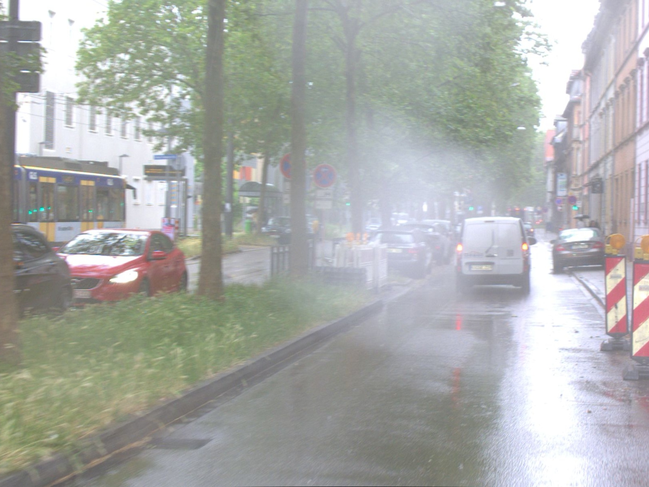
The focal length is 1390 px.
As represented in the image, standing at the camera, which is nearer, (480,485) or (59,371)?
(480,485)

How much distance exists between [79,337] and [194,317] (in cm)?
262

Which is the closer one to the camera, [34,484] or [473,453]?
[34,484]

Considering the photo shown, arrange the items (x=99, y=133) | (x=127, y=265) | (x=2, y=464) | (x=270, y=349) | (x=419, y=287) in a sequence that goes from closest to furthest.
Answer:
(x=2, y=464)
(x=270, y=349)
(x=127, y=265)
(x=419, y=287)
(x=99, y=133)

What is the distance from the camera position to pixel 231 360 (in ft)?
45.8

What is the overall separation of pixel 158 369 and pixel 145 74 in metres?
44.7

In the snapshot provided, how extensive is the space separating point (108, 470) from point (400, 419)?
3.21 meters

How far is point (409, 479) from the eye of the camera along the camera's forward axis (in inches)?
345

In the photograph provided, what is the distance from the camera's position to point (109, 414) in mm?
9927

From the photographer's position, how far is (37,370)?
439 inches

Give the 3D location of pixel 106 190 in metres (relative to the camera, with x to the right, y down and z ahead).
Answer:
(-8.42, -2.05, 53.90)

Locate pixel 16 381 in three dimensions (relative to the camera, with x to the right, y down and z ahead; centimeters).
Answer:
(-219, 98, 992)

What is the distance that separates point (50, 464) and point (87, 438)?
1.06 metres

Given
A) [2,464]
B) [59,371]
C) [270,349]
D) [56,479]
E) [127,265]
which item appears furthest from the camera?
[127,265]

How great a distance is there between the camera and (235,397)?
13.0m

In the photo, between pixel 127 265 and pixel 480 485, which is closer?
pixel 480 485

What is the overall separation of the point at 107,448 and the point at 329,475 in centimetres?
150

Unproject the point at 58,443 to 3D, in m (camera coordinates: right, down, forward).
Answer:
(-1.63, 1.22, 8.56)

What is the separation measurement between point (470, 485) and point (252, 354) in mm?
6515

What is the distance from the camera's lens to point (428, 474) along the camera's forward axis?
891 centimetres

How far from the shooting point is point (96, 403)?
1007 centimetres

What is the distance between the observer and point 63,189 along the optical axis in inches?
1811

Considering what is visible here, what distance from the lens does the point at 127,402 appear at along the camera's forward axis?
1015 centimetres
